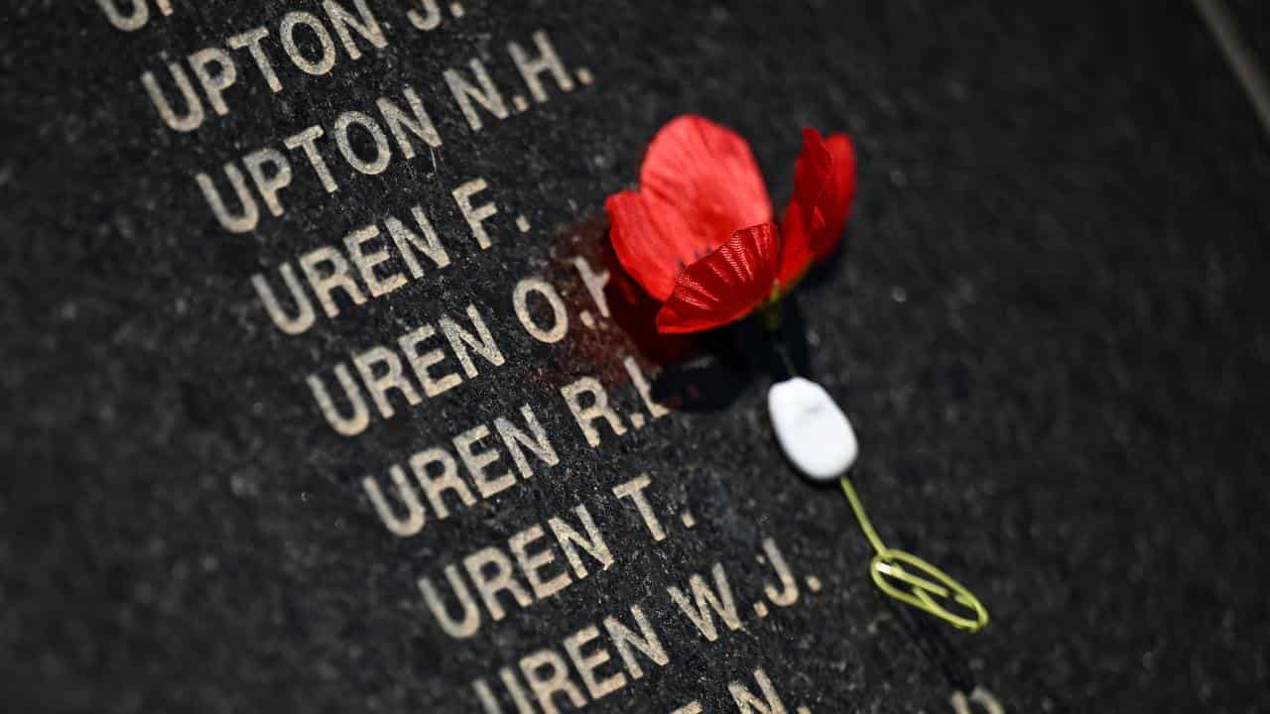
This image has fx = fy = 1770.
<question>How far is the bent wire loop at pixel x=913, y=581 from where the picture was taken?
A) 32 cm B) 18 cm</question>
<answer>A</answer>
<question>Please tell me the depth of the poppy petal at pixel x=804, y=207 as seen from the camera.
A) 29 cm B) 7 cm C) 11 cm D) 18 cm</question>
<answer>A</answer>
<question>Find the depth of the white plastic bead at pixel x=812, y=428.
A) 122 cm B) 32 cm C) 239 cm D) 62 cm</question>
<answer>B</answer>
<question>Please tell me the depth of the spot at pixel x=357, y=100 as seen from the camera.
A) 65 cm B) 7 cm C) 31 cm D) 14 cm</question>
<answer>C</answer>
<question>What's the camera depth reading for the spot at pixel x=358, y=535?
A) 11 cm B) 18 cm C) 29 cm</question>
<answer>C</answer>
<question>Determine whether the spot at pixel x=636, y=6 is located at a distance greater than 20 cm from the camera.
A) No B) Yes</question>
<answer>B</answer>
<question>Estimate the distance between the camera and the spot at pixel x=666, y=33.
A) 18 cm B) 33 cm</question>
<answer>B</answer>
